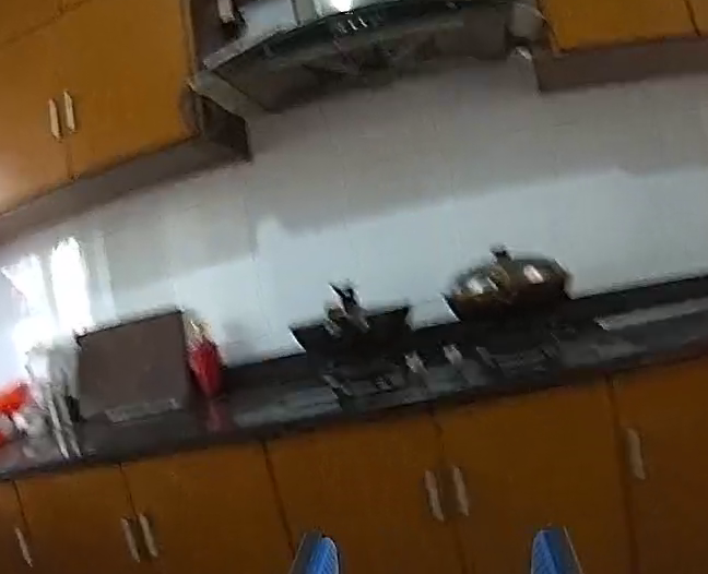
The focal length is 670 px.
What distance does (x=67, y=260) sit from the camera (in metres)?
2.191

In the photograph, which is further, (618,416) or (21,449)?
(21,449)

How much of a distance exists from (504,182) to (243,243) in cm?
79.9

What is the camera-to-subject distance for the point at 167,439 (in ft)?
4.944

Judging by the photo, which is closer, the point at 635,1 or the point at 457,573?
the point at 457,573

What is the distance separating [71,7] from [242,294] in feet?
3.422

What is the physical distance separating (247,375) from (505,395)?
2.988 ft

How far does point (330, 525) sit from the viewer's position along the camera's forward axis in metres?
1.416

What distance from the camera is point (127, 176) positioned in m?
1.878

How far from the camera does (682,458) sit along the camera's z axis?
1.272 m

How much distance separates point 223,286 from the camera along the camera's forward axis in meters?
2.065

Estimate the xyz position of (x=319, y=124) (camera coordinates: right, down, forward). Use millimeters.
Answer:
(-110, -492, 2010)

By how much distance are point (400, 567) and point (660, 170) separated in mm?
1322

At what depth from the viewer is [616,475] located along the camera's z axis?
1.300m

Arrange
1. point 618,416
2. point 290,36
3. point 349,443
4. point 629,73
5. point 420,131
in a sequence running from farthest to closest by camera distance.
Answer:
point 420,131
point 629,73
point 290,36
point 349,443
point 618,416

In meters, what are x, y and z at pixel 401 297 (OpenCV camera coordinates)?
(0.137, 0.030, 1.954)

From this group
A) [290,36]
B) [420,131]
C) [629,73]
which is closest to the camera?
[290,36]

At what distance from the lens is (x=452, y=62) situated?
1.887 meters

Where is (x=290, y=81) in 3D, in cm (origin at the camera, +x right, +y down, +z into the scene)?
(-18.2, -56.4, 178.5)

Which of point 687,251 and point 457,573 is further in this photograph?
point 687,251

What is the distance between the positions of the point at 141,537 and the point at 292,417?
0.504m

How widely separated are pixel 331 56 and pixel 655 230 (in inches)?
40.35

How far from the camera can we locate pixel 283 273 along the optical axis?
202.6 centimetres
